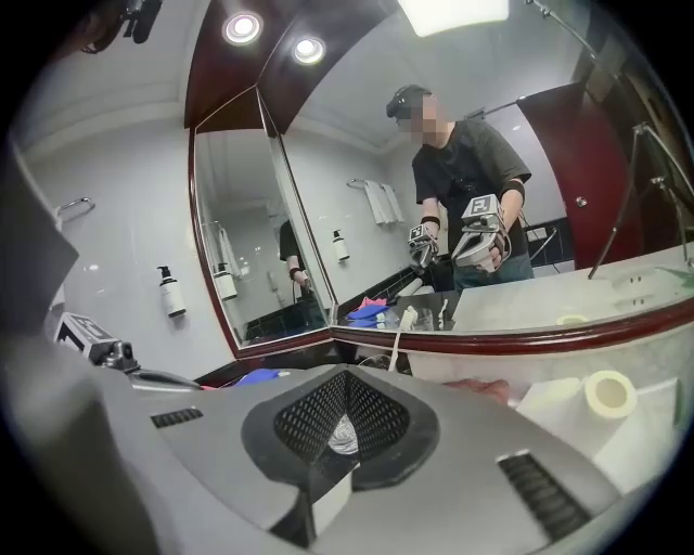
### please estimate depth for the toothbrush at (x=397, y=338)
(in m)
The distance from the camera to the toothbrush at (x=397, y=338) is 0.258 m.

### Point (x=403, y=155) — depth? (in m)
Point (x=403, y=155) sits 1.359 m from the camera.

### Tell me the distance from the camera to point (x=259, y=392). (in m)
Seen from the camera, point (x=259, y=392) lies at a depth of 0.059 m.

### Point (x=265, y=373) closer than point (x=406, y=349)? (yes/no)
no

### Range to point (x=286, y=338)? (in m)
The depth of point (x=286, y=338) is 0.472 m.

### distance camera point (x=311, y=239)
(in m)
The photo places point (x=311, y=239) at a depth of 0.810 m.

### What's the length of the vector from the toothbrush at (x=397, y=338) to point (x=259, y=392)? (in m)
Measured in 3D, the distance from the toothbrush at (x=397, y=338) to point (x=259, y=392) is 0.237 m.

